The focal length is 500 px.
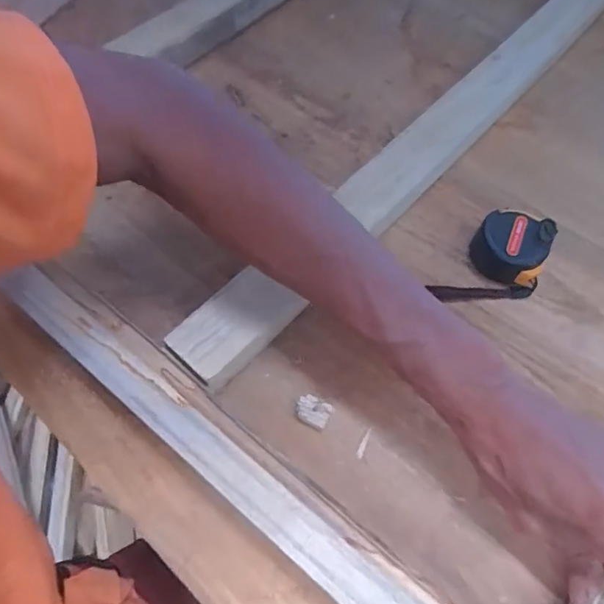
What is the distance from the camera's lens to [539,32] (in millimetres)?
490

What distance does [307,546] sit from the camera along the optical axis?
28.1cm

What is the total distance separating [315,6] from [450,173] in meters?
0.297

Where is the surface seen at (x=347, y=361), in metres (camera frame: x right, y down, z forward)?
(0.035, 0.045, 0.380)

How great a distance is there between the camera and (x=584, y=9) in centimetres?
50.9

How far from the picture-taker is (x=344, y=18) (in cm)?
59.5

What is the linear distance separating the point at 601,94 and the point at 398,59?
0.220 meters

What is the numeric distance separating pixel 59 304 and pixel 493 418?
29.6 cm

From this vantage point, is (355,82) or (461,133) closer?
(461,133)

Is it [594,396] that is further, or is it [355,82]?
[355,82]

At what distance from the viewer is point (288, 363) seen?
0.381 meters

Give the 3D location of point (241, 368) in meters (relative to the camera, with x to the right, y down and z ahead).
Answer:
(-0.043, 0.048, 0.371)

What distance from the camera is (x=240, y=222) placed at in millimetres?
275

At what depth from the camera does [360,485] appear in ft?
1.127

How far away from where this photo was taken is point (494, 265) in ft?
1.311

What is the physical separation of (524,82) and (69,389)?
0.489 metres

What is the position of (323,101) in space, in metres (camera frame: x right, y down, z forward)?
(0.022, -0.205, 0.499)

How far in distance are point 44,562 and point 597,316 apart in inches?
16.86

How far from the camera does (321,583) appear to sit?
27.7 centimetres

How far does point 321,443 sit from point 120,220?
26.5 centimetres

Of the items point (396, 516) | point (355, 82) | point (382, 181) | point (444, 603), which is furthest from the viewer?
point (355, 82)

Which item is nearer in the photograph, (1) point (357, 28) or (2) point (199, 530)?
(2) point (199, 530)

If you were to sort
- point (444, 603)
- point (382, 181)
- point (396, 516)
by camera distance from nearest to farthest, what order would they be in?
point (444, 603)
point (396, 516)
point (382, 181)
